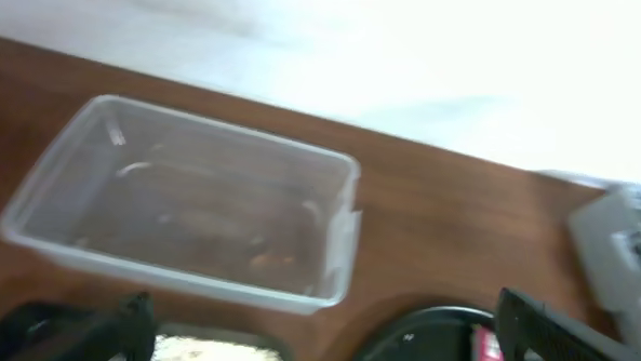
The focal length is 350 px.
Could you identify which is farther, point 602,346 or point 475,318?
point 475,318

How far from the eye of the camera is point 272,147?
0.432 metres

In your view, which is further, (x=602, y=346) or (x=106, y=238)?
(x=106, y=238)

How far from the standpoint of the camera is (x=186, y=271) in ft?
1.357

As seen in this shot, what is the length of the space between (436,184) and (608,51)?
0.939ft

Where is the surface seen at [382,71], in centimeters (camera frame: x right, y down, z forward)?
(9.1, -16.0, 51.8)

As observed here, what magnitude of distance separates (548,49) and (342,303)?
0.428m

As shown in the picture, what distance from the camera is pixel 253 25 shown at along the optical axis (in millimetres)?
483

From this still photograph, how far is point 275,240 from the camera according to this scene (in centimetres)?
46.0

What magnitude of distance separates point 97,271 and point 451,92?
0.521 metres

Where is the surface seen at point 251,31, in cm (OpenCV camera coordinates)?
(-9.6, -20.7, 49.2)

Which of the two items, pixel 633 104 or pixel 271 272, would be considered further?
pixel 633 104

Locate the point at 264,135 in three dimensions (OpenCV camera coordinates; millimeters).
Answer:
(-67, -54, 423)

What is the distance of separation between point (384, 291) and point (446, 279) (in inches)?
3.87

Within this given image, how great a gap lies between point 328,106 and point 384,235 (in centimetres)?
23.2

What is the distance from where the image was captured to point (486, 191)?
59.7cm

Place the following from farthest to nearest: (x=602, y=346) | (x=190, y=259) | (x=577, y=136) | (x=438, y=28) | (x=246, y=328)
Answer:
(x=577, y=136) → (x=438, y=28) → (x=190, y=259) → (x=246, y=328) → (x=602, y=346)

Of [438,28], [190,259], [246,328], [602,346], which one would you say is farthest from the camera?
[438,28]

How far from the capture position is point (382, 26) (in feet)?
1.512

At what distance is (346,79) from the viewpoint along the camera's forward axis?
0.537 meters

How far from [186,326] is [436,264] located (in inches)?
13.08

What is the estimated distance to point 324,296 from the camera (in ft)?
1.277

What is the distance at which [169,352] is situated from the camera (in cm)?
36.1
